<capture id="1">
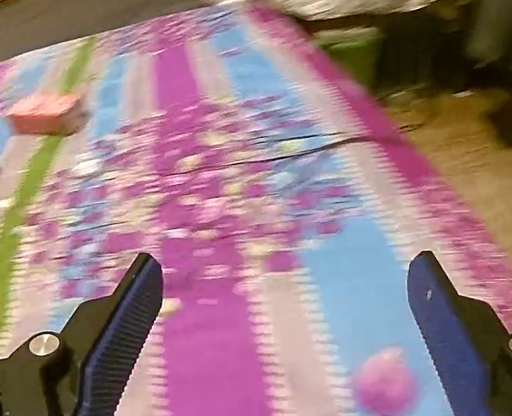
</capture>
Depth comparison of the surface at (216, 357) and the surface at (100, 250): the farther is the surface at (100, 250).
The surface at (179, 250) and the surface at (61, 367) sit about 28.8 centimeters from each other.
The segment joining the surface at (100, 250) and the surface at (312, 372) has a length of 21.8 centimeters.
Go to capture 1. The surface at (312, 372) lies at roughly 26.0 centimeters from the camera.
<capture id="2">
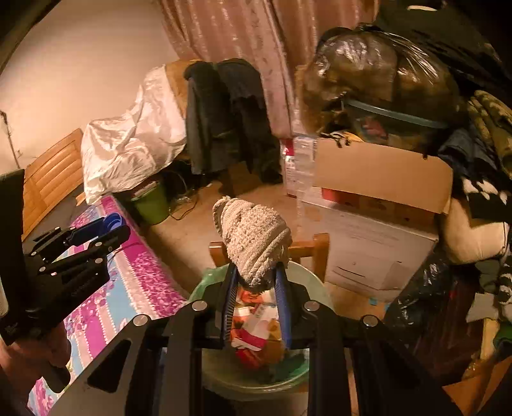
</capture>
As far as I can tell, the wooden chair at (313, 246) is 39.1 centimeters from the camera.
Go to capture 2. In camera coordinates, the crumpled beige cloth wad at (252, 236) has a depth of 11.8 centimeters.
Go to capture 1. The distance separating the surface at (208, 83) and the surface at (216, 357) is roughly 44.2 centimeters.
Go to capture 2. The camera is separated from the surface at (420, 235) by 43.5 centimeters.
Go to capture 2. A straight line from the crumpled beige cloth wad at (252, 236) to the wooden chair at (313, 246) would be 30.3 centimeters long.
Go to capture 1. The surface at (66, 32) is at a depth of 101.0 centimeters.
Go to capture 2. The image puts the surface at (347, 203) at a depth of 59.6 centimeters.
